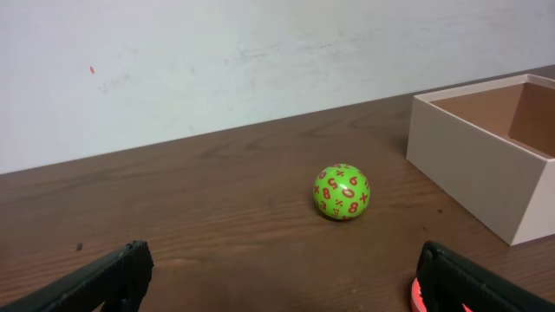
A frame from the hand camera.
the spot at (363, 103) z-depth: 0.648 m
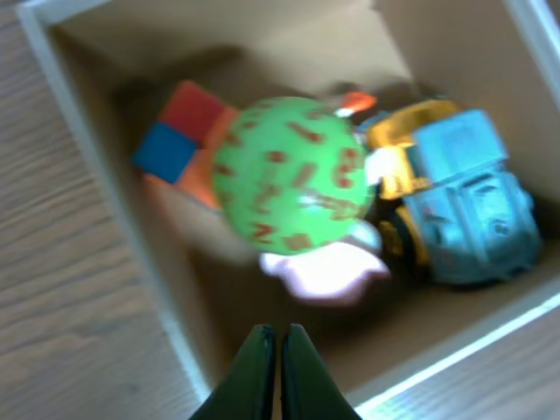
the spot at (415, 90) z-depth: 0.249 m
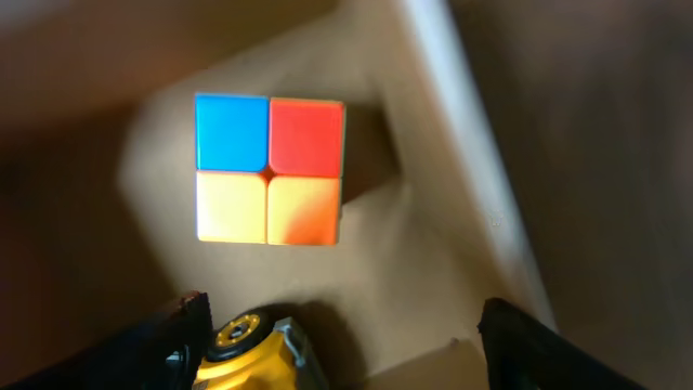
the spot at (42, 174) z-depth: 0.165 m
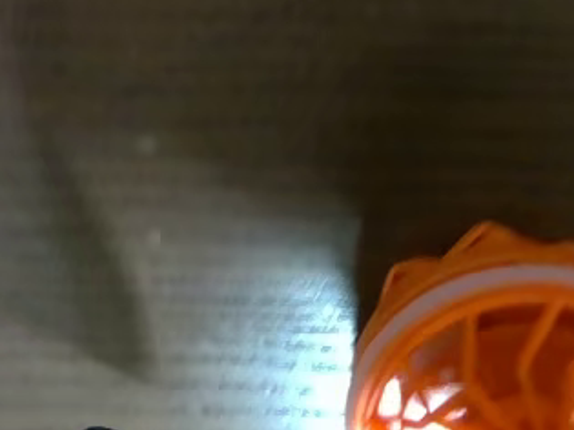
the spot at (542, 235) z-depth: 0.097 m
